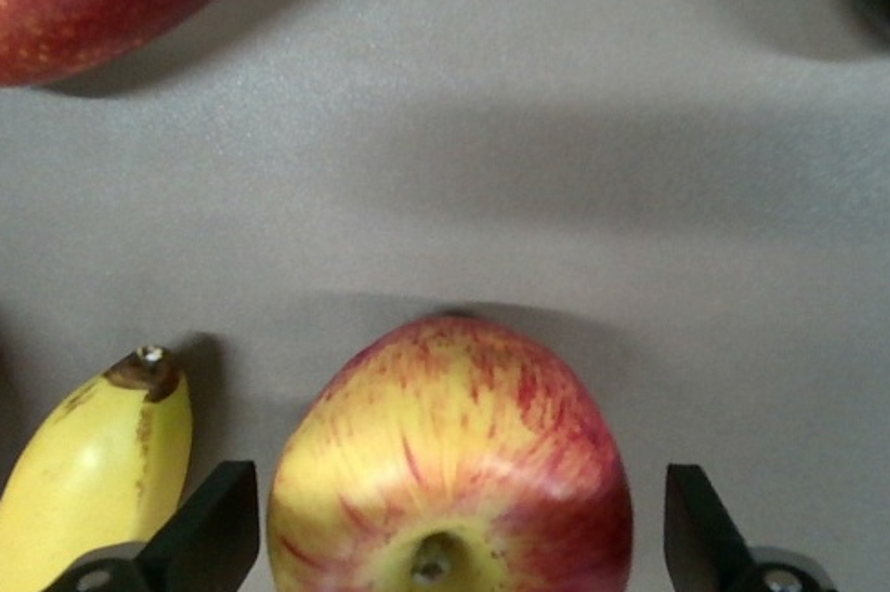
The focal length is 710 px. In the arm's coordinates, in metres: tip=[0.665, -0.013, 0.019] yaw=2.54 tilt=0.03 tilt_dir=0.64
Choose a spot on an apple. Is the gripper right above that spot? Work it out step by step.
Apple: pixel (447, 501)
Going straight down, the gripper lands at: (461, 504)
Offset right in the picture: about 0.001 m
Offset up in the picture: about 0.023 m
Picture right, in the arm's axes = (cos(yaw), sin(yaw)) = (cos(2.54), sin(2.54)) = (-0.824, 0.566)
Picture up, in the arm's axes = (-sin(yaw), cos(yaw)) = (-0.566, -0.824)
Move = offset right * picture right + offset up * picture up = 0.001 * (-0.824, 0.566) + 0.023 * (-0.566, -0.824) = (-0.014, -0.018) m
Goal = tip + move = (0.665, -0.013) + (-0.014, -0.018) = (0.651, -0.031) m
Length of the move = sqrt((-0.014)^2 + (-0.018)^2) = 0.023 m
Lined up (within 0.02 m)? 0.023 >= 0.02, so no
